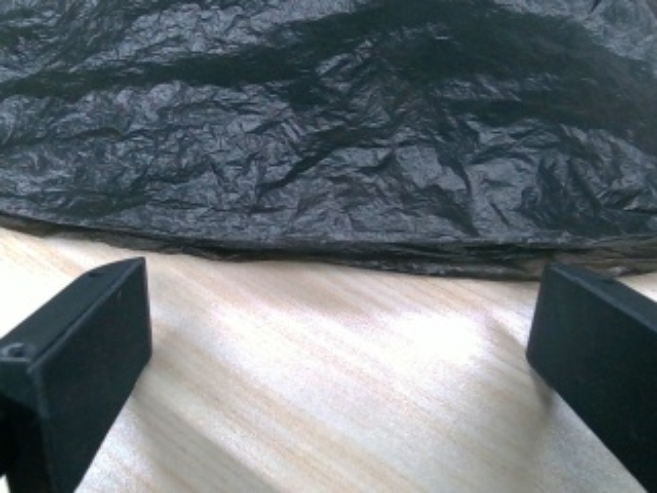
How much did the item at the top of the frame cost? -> I can't tell what it cost from a photo.
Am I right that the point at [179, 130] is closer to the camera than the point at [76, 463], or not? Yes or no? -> no
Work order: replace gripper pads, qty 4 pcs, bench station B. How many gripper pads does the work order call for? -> The work order calls for 4 pcs.
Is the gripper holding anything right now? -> No, the jaws are open with nothing between them but the bare surface below.
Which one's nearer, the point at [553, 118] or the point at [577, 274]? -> the point at [577, 274]
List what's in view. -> Crinkled black plastic, wood-grain surface, two black gripper jaws.
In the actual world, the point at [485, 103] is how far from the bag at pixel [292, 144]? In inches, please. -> 2.4 inches
